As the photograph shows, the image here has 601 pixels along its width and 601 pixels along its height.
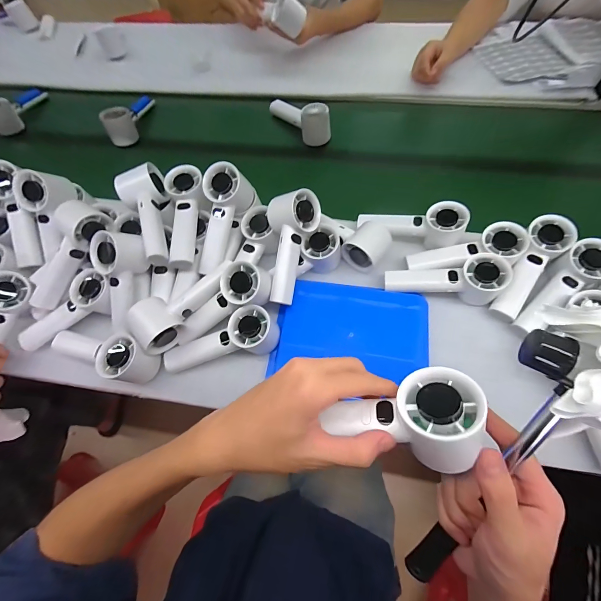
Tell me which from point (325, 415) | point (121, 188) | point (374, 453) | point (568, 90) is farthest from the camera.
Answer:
point (568, 90)

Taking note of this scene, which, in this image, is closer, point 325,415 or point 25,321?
point 325,415

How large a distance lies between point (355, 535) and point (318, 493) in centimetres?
8.0

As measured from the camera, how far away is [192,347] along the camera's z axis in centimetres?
41.2

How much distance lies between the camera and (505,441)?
23.0 cm

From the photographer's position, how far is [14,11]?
0.968 meters

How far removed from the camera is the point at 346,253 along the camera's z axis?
1.512 feet

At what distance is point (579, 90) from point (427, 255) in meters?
0.545

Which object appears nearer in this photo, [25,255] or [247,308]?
[247,308]

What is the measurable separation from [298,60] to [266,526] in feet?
3.397

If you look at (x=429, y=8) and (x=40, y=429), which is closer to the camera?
(x=40, y=429)

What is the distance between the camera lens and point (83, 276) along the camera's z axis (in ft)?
1.449

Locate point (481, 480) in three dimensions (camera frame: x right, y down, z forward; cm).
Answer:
(12.6, 12.5, 21.3)

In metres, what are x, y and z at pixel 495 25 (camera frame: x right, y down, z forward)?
(0.475, -0.670, 0.743)

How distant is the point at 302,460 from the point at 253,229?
338 millimetres

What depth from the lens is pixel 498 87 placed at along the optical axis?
650 mm

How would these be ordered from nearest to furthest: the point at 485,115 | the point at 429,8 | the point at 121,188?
the point at 121,188 < the point at 485,115 < the point at 429,8

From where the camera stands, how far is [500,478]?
209 millimetres

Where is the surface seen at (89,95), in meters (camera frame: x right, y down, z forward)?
(-0.599, -0.581, 0.867)

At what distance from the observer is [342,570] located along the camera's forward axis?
376 millimetres

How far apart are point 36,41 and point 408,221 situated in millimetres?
1400

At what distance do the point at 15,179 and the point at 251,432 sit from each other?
524 mm

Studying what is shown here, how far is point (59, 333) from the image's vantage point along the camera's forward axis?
1.438 feet
